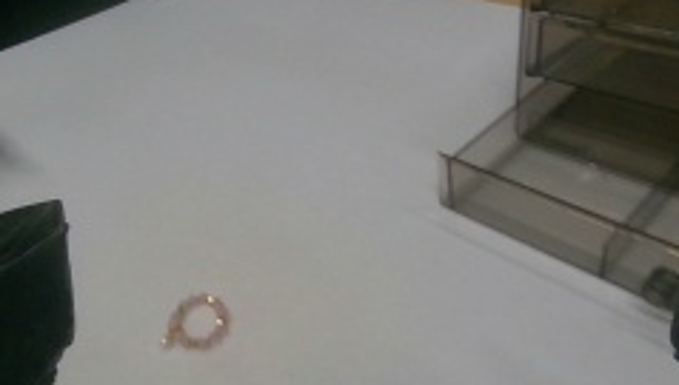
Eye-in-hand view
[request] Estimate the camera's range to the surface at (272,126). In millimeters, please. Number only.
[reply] 378
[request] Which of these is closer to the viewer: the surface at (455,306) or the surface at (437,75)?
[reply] surface at (455,306)
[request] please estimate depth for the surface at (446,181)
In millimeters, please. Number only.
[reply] 285
